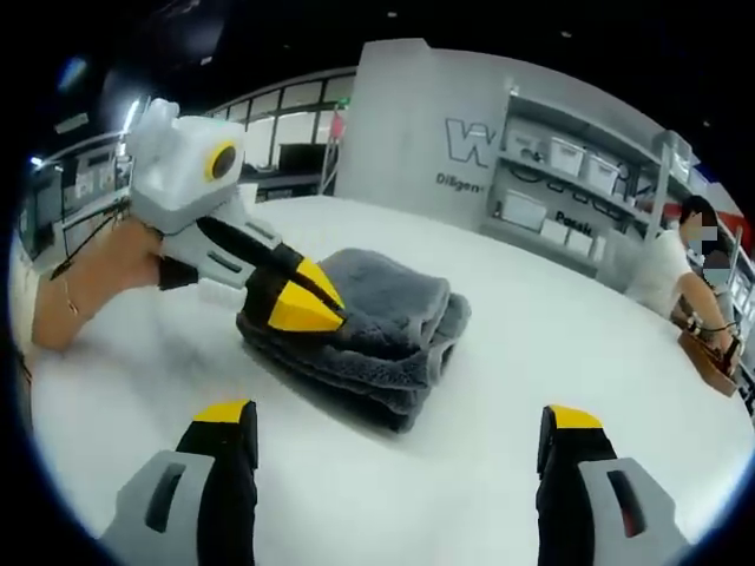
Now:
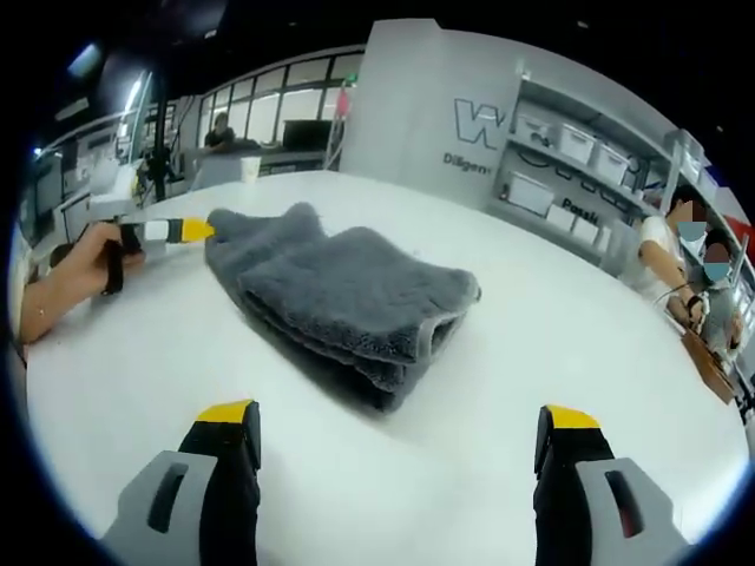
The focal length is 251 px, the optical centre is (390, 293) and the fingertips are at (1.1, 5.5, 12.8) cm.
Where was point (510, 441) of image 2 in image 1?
[510, 453]
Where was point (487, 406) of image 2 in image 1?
[488, 420]
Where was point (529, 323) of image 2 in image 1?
[525, 339]
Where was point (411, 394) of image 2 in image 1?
[420, 414]
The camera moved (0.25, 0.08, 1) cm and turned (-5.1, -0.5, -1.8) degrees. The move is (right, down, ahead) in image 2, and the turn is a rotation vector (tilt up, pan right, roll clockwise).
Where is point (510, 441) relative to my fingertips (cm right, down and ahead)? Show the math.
Same point in image 1: (510, 453)
Lens distortion: too large to triangulate
Depth by eye ≈ 14.3 cm
Right of the camera ≈ 8.7 cm
Down from the camera ≈ 10.7 cm
Offset = (right, down, depth) − fingertips = (8.7, 10.7, 14.3) − (1.1, 5.5, 12.8) = (7.6, 5.2, 1.5) cm
Would the fingertips close on that exact spot? no
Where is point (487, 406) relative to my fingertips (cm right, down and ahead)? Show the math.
Same point in image 1: (488, 420)
Lens distortion: too large to triangulate
Depth by eye ≈ 17.0 cm
Right of the camera ≈ 7.6 cm
Down from the camera ≈ 8.7 cm
Offset = (right, down, depth) − fingertips = (7.6, 8.7, 17.0) − (1.1, 5.5, 12.8) = (6.5, 3.2, 4.2) cm
Would the fingertips close on that exact spot? no
